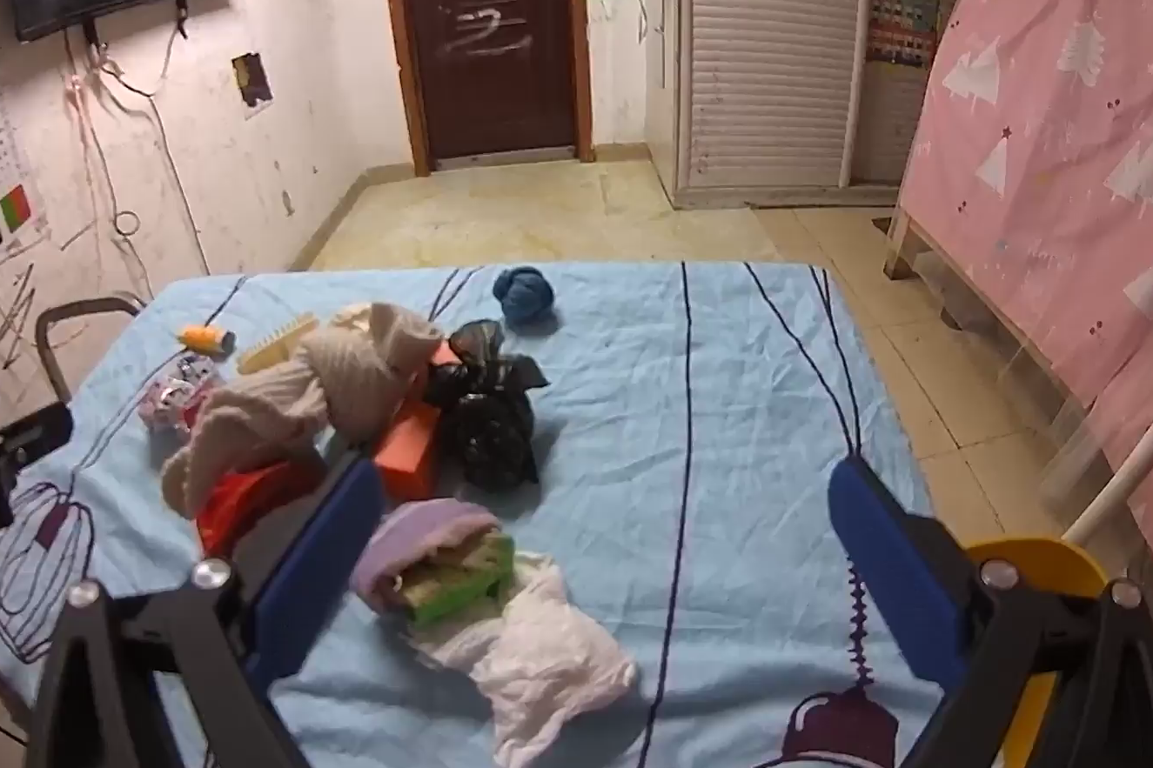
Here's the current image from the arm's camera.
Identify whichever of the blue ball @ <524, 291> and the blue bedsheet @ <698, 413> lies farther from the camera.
The blue ball, it's more distant.
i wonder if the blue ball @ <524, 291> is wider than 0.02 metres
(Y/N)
Y
